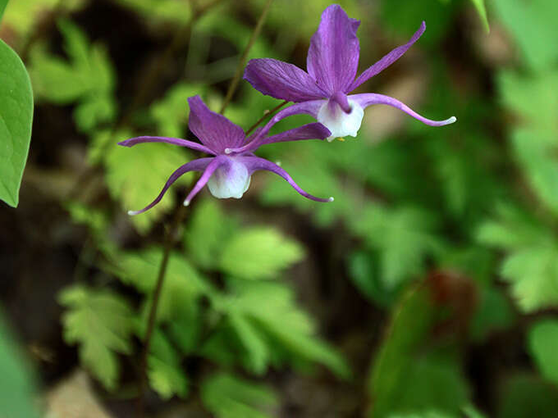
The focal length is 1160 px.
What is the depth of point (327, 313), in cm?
40.2
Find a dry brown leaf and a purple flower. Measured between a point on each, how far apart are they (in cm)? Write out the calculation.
Dry brown leaf: at (79, 416), depth ~ 30.0 cm
Purple flower: at (226, 154), depth ~ 24.0 cm
Offset in the image plane ~ 8.5 cm
Depth offset = 30.0 - 24.0 = 6.0 cm
Straight-line distance = sqrt(offset in the image plane**2 + depth offset**2) = sqrt(8.5**2 + 6.0**2) = 10.4 cm
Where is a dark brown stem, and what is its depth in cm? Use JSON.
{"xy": [146, 346], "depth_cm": 28.3}
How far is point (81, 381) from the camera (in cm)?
31.4
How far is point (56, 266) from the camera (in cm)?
34.7
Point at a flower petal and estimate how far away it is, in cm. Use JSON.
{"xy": [396, 105], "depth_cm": 24.2}
